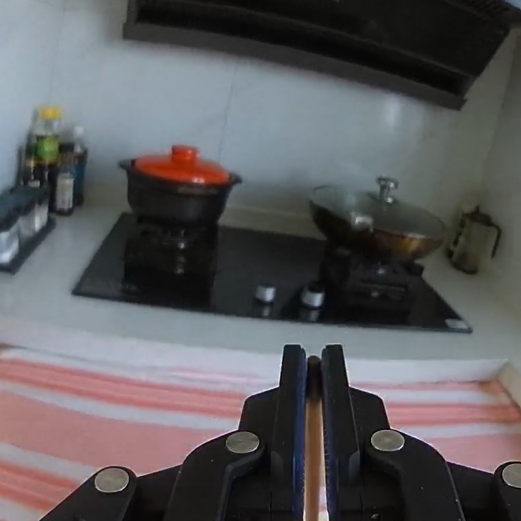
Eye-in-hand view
If a hand at the photo's centre retreats from the orange-lidded pot located at <179, 194>, does it go right or left?
A) left
B) right
B
If the camera rolled a full turn around its lens axis, which side of the image would the pink striped cloth located at <94, 413> be on, left or right?
A) left
B) right
A
Would lifting the pink striped cloth located at <94, 413> straight up in the picture leave it on the left side of the image?
A) no
B) yes
B
